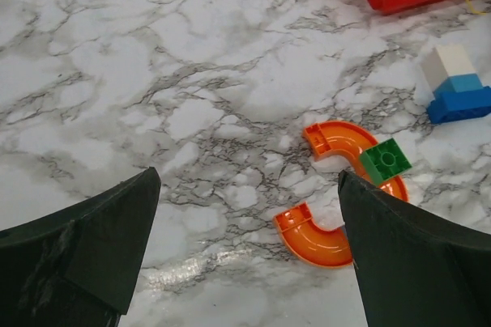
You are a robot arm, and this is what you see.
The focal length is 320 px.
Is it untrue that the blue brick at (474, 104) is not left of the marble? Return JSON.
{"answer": "no"}
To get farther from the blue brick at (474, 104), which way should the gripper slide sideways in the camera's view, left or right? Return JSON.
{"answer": "left"}
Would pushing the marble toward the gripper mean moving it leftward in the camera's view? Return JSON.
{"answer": "no"}
